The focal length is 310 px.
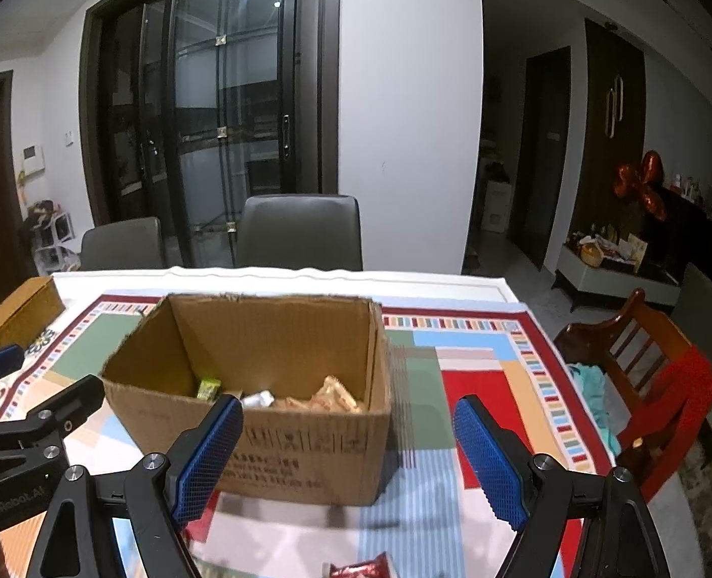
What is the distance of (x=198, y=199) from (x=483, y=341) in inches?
62.29

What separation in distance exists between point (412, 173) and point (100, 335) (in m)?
1.24

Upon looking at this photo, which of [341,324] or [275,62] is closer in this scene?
[341,324]

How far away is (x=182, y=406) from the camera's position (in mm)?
175

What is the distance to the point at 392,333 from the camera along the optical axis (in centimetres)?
50.1

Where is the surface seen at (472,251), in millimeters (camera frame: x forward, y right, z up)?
(2563, 1009, 330)

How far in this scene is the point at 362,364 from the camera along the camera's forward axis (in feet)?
1.11

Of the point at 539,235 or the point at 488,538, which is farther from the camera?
the point at 539,235

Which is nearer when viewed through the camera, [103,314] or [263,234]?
[103,314]

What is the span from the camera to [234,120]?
127.3cm

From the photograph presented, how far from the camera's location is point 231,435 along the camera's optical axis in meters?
0.10

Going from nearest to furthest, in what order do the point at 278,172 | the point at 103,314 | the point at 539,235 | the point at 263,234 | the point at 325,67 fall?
the point at 103,314 → the point at 263,234 → the point at 325,67 → the point at 278,172 → the point at 539,235

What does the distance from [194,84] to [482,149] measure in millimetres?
3130

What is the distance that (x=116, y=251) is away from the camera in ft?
2.48

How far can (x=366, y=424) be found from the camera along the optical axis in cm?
17.7

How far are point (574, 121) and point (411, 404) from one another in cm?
264.3

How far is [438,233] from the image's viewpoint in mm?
1381

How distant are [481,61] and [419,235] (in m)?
0.87

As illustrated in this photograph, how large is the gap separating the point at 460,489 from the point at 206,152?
5.490ft

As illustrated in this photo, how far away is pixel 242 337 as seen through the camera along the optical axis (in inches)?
12.78

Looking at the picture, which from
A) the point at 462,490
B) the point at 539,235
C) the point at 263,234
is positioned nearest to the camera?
the point at 462,490

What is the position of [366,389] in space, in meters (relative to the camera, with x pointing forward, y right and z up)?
(0.349, 0.012, -0.117)

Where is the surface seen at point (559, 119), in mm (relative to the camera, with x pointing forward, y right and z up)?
(2004, 1782, 1525)
